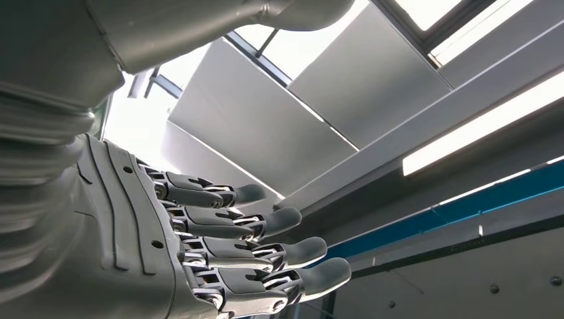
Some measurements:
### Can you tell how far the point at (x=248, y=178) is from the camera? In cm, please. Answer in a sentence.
The point at (x=248, y=178) is at a depth of 381.1 centimeters.

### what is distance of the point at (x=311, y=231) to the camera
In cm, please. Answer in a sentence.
From where the picture was taken, the point at (x=311, y=231) is about 382.6 centimeters away.

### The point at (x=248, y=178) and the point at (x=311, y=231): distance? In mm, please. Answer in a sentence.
Measured in 3D, the distance from the point at (x=248, y=178) to the point at (x=311, y=231) is 1100 millimeters.

